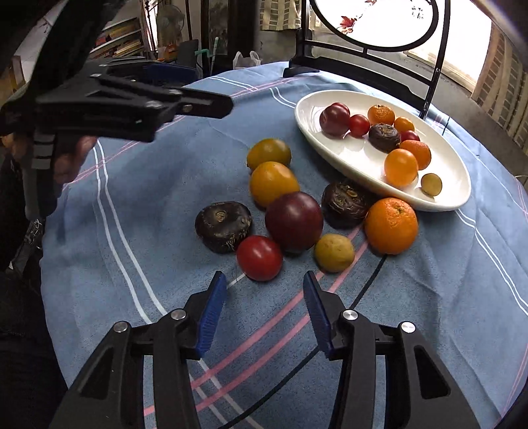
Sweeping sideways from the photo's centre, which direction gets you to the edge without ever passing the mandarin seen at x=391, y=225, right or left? left
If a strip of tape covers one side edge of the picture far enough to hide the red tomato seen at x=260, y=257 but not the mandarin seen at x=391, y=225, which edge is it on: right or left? left
